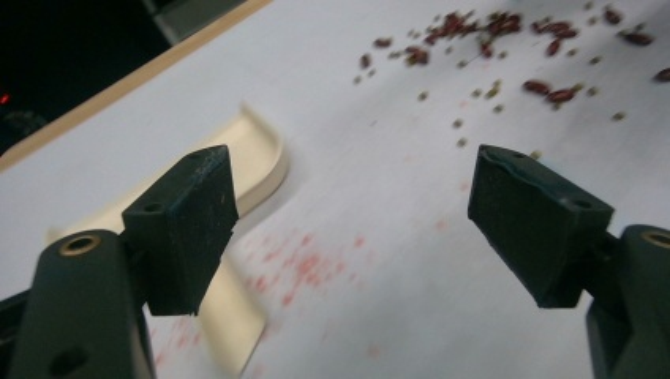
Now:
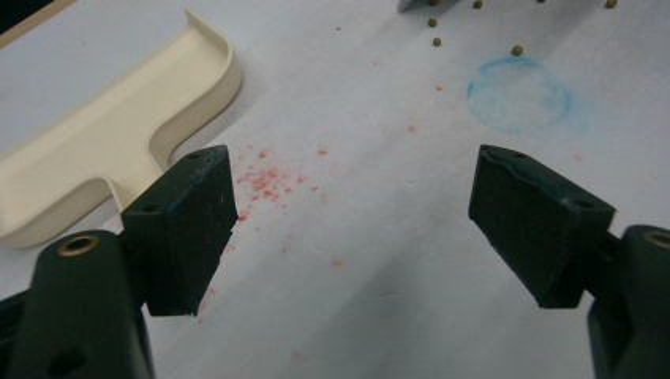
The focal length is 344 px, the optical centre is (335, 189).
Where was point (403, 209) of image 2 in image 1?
[434, 303]
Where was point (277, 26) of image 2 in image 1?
[319, 116]
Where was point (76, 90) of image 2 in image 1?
[142, 166]
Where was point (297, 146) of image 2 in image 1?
[337, 234]
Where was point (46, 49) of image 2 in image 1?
[119, 126]
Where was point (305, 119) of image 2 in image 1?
[344, 208]
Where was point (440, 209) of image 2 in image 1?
[468, 306]
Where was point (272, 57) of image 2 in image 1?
[315, 146]
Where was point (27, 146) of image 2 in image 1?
[100, 216]
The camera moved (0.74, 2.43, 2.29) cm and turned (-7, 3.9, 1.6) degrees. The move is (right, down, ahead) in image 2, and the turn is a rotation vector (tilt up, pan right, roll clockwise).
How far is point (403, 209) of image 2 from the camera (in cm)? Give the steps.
Same point in image 1: (434, 303)
Lens distortion: small
Corrected for the turn = (434, 303) rotated by (7, -3.9, -1.6) degrees = (409, 254)
Shift in y = 254 − 209 = 45 px
Pixels from centre = 254 − 189 = 65 px
Depth = (focal length × move down − pixels from centre × move ahead) / shift = (344 × 2.43 − 65 × 2.29) / 45 = (835.92 − 148.85) / 45 = 687.07 / 45 = 15.3 cm
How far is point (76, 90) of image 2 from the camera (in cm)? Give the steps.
Same point in image 1: (142, 166)
Lens distortion: small
Corrected for the turn = (142, 166) rotated by (7, -3.9, -1.6) degrees = (105, 127)
Shift in y = 127 − 90 = 37 px
Pixels from centre = 127 − 189 = -62 px
Depth = (focal length × move down − pixels from centre × move ahead) / shift = (344 × 2.43 − (-62) × 2.29) / 37 = (835.92 − (-141.98)) / 37 = 977.9 / 37 = 26.4 cm
